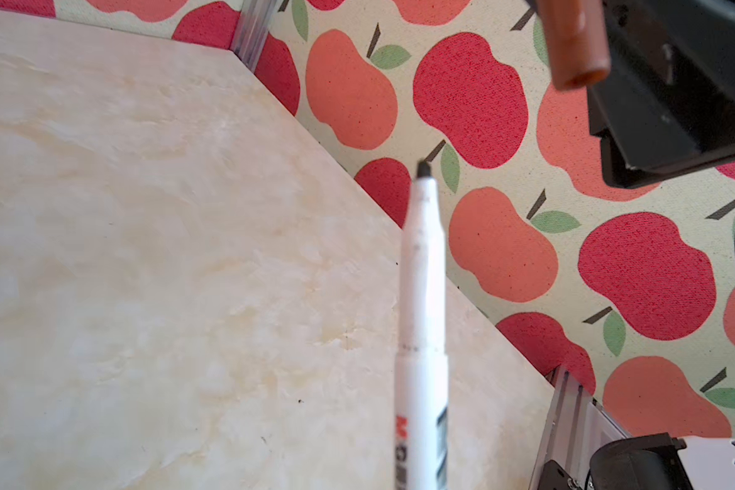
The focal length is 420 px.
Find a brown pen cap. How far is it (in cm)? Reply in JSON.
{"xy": [571, 19], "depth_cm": 7.8}
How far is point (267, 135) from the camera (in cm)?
58.0
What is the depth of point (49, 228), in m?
0.315
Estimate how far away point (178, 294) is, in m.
0.345
